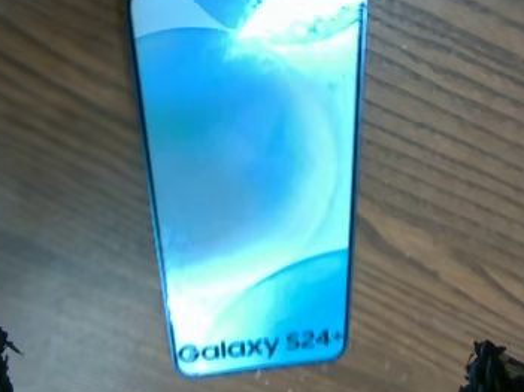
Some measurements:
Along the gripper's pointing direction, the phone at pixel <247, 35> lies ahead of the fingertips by 0.091 m.
